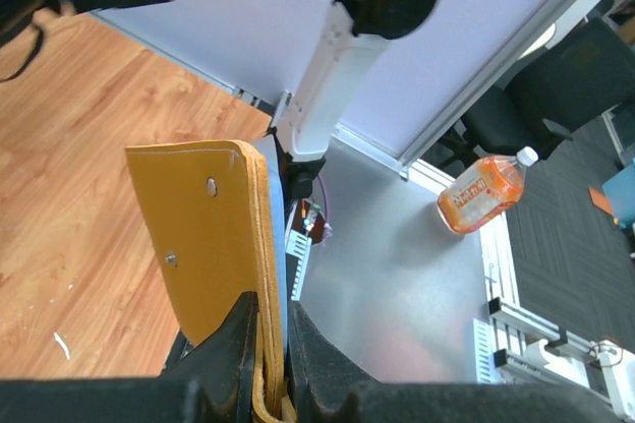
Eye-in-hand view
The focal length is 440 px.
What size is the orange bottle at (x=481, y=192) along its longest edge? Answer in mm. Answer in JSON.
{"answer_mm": 202}

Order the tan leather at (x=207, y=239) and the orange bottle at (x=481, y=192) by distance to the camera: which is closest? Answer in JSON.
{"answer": "tan leather"}

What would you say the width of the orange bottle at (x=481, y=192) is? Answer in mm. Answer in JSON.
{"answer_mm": 108}

